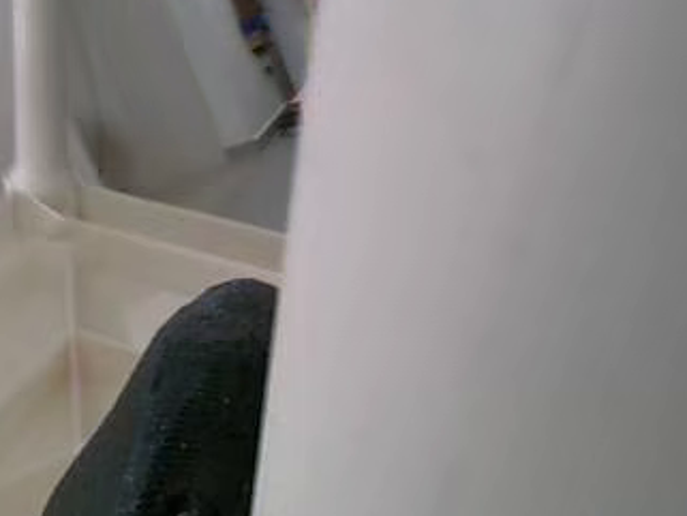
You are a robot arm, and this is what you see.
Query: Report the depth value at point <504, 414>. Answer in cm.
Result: 6.6 centimeters
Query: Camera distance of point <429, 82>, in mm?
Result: 63 millimeters
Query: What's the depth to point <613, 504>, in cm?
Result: 6.6 centimeters
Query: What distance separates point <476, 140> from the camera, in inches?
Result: 2.5 inches
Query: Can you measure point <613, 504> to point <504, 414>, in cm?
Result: 1.0 centimeters
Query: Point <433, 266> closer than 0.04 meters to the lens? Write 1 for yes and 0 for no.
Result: 0
